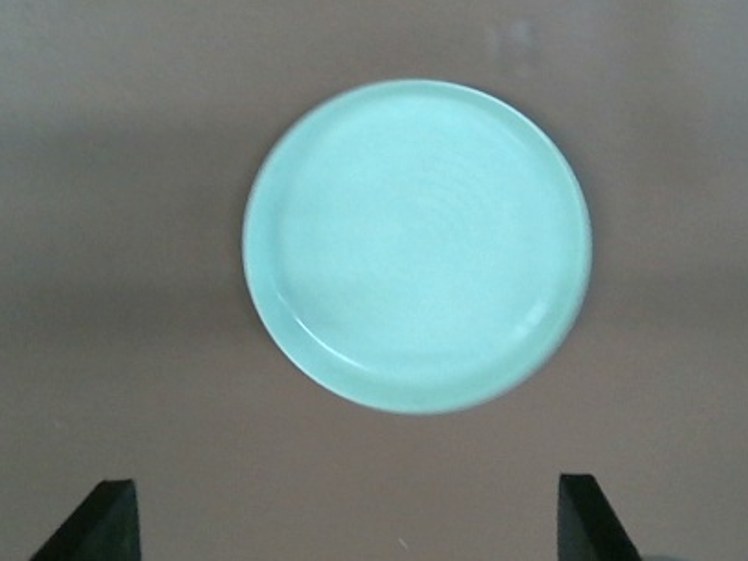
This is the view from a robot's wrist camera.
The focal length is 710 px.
> How far are the fingers' ends from the plate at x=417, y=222?
1: 40.7 centimetres
2: 24.1 centimetres
2
